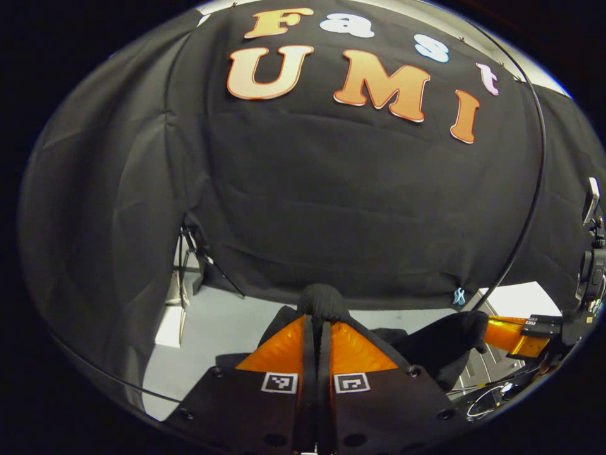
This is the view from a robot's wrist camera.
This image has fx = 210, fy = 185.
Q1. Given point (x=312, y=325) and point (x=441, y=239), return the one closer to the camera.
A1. point (x=312, y=325)

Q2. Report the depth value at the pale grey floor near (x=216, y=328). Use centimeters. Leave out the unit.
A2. 79.7

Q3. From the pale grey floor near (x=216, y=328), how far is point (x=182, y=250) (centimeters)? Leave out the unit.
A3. 46.0

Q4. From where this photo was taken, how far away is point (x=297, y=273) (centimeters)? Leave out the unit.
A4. 101.7

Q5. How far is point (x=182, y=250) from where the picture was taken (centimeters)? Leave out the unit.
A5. 86.2

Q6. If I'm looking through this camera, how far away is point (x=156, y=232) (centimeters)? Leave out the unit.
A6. 66.1

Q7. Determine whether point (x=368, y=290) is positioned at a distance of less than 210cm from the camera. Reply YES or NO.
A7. YES.

